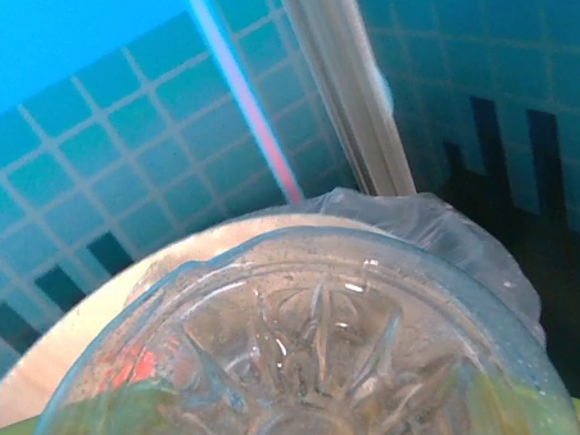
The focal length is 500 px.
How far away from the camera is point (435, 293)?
82mm

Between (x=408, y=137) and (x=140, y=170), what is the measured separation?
0.698 feet

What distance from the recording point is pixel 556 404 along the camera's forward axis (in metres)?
0.07

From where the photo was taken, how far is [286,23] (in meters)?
0.38

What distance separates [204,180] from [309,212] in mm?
138

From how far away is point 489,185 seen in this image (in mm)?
355

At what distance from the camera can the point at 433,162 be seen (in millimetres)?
400

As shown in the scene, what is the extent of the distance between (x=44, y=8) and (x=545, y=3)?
282 mm

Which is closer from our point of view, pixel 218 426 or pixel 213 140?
pixel 218 426

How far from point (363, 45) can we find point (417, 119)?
6.9 cm

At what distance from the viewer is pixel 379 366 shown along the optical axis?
79 mm

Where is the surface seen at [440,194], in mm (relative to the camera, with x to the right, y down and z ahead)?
(128, -20, 421)

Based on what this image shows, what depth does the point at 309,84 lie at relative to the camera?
40.4cm

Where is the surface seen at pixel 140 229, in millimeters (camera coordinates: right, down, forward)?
(-114, 9, 388)

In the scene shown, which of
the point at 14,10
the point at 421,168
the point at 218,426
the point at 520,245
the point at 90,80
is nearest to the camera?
the point at 218,426

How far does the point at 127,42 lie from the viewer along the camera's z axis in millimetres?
336

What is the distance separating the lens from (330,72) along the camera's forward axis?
1.275ft

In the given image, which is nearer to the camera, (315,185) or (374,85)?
(374,85)

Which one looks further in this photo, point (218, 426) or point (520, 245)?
point (520, 245)

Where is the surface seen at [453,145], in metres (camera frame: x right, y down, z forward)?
(0.120, -0.053, 0.364)

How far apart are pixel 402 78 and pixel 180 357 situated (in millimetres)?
327

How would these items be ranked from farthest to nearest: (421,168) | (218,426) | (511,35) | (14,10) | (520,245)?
(421,168) > (520,245) > (14,10) > (511,35) > (218,426)

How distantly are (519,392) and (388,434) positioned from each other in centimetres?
2.1
